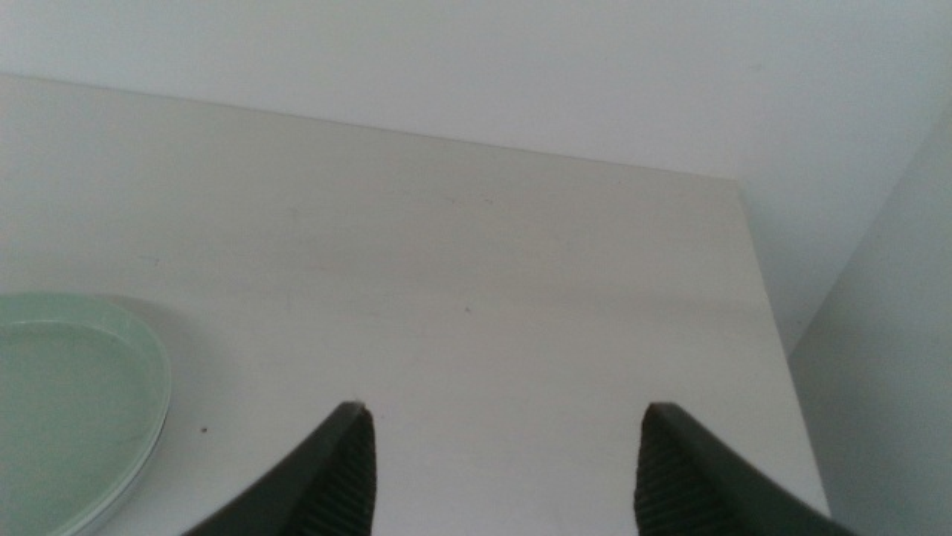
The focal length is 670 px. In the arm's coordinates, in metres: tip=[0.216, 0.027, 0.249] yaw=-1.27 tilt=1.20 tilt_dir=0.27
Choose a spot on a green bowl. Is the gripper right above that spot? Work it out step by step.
Green bowl: at (61, 395)
Spot straight below the gripper: below the image
Offset right in the image ≈ -0.224 m
Offset up in the image ≈ 0.168 m
Image right, in the arm's axes = (cos(yaw), sin(yaw)) = (cos(-1.27), sin(-1.27)) = (0.296, -0.955)
Image up, in the arm's axes = (-sin(yaw), cos(yaw)) = (0.955, 0.296)
Move = offset right × image right + offset up × image up = -0.224 × (0.296, -0.955) + 0.168 × (0.955, 0.296) = (0.094, 0.264) m
New position = tip + move = (0.216, 0.027) + (0.094, 0.264) = (0.310, 0.291) m
Distance to move = √(0.094² + 0.264²) = 0.280 m
Lined up (within 0.02 m)? 0.280 ≥ 0.02, so no
